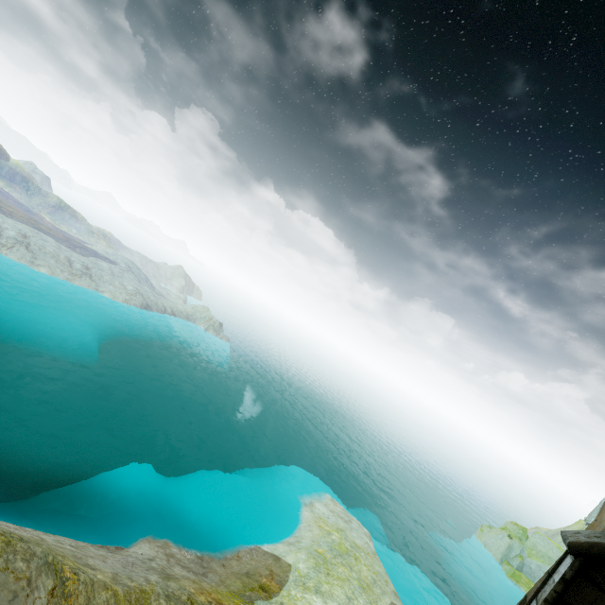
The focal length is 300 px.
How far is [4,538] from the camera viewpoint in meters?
5.48

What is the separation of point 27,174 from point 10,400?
54.6m

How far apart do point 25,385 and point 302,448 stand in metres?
45.8

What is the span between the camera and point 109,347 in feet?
136

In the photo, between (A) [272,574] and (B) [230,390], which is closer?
(A) [272,574]

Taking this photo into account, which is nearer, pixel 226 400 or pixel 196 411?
pixel 196 411

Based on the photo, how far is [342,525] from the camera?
23.0 m

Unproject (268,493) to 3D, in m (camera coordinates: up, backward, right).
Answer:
(-14.85, -23.47, -2.60)

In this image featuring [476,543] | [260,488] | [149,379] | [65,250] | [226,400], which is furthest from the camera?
[226,400]

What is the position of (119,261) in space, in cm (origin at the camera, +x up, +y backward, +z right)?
(733, -5394, -3262)

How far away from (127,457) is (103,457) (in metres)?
2.19

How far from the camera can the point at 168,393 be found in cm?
4866

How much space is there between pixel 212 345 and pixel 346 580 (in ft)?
157

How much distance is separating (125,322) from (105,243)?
3098 centimetres

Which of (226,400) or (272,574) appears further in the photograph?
(226,400)

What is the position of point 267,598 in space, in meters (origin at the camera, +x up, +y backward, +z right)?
(-12.77, -13.03, -1.49)

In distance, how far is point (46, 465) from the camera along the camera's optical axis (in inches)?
1024

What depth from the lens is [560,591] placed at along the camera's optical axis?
3.93 m

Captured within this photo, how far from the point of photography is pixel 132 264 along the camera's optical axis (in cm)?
5684

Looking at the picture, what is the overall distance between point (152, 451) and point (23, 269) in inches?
1028

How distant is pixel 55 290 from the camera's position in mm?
36812

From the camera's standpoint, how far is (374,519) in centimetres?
3306

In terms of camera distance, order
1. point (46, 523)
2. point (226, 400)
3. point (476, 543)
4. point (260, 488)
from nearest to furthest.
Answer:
point (46, 523)
point (260, 488)
point (476, 543)
point (226, 400)
